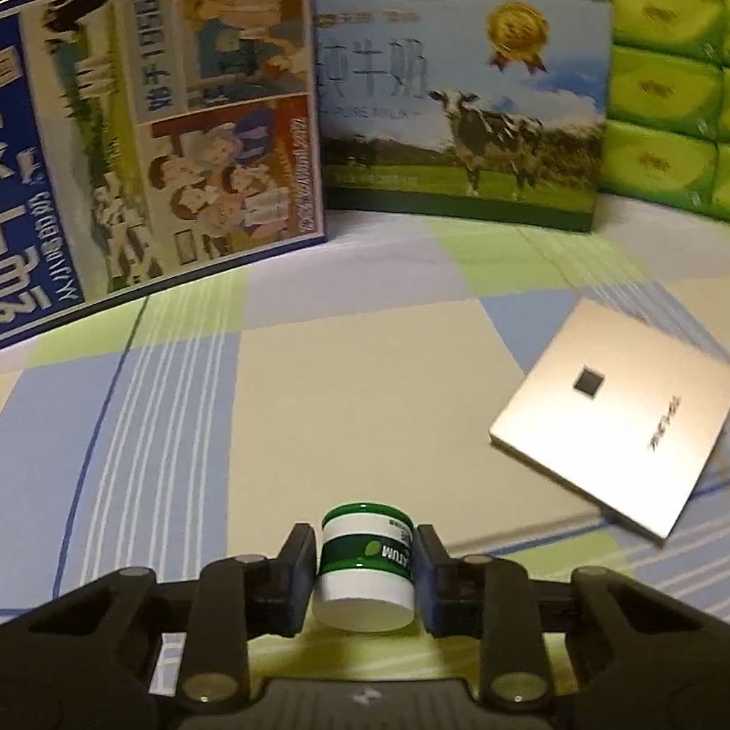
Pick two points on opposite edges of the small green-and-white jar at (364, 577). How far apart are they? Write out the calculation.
Physical span ~ 3.7 cm
Endpoints: (364, 502), (364, 633)
Span in the image = 633 - 502 = 131 px
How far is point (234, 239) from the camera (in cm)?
35.0
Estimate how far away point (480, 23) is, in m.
0.306
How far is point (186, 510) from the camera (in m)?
0.202
